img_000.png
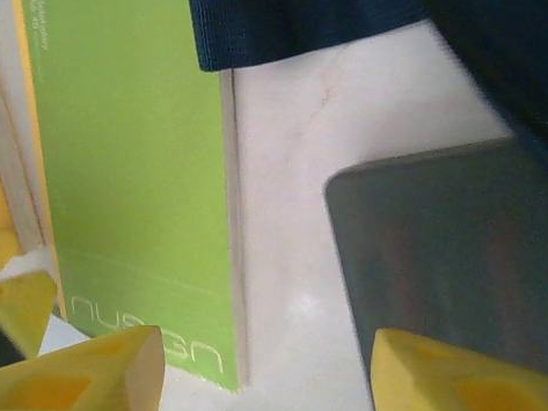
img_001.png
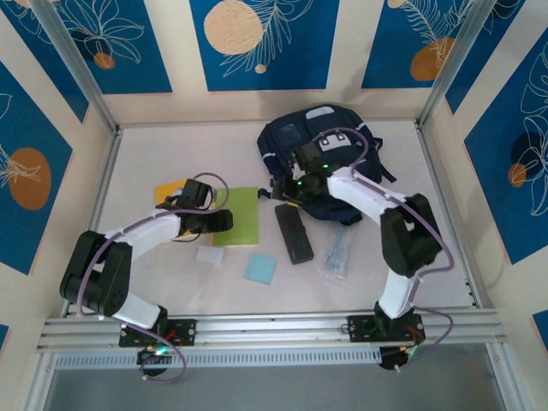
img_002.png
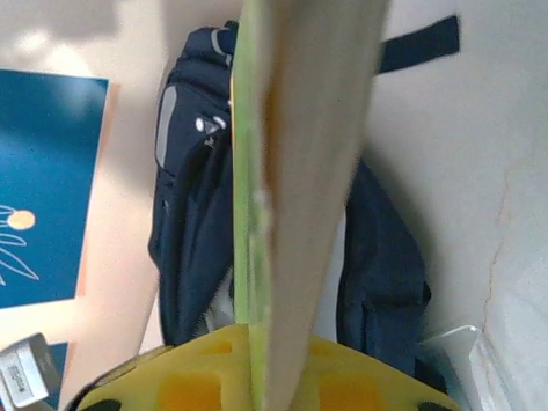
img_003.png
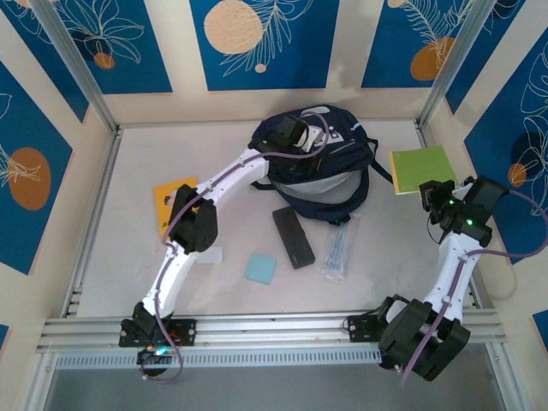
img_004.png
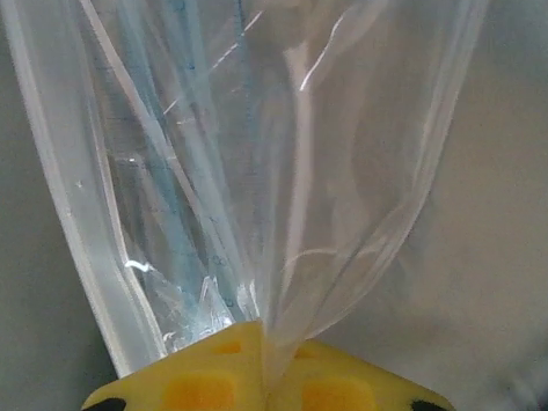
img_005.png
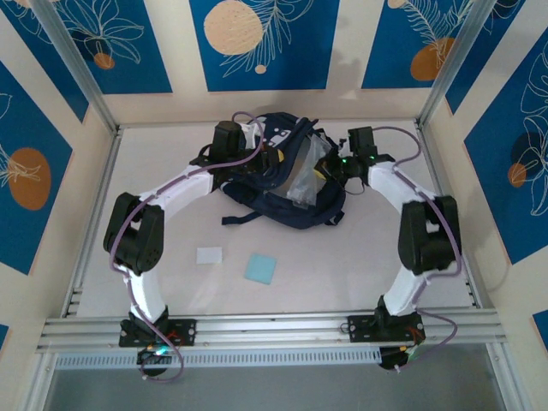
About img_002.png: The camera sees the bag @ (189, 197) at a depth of fifty-three centimetres.
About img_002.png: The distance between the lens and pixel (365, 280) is thirty centimetres.
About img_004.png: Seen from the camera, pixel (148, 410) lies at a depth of six centimetres.
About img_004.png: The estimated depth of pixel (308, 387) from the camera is seven centimetres.
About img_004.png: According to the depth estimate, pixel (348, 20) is seventeen centimetres from the camera.
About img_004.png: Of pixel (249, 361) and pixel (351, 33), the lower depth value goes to pixel (249, 361).
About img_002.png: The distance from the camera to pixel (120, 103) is fifty-seven centimetres.
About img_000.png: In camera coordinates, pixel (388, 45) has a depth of sixteen centimetres.
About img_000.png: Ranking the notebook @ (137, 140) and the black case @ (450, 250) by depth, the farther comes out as the notebook.
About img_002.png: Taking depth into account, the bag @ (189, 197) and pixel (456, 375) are thirty-four centimetres apart.
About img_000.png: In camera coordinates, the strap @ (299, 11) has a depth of sixteen centimetres.
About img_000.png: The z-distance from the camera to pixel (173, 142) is twenty-two centimetres.
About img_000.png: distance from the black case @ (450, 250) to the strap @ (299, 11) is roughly ten centimetres
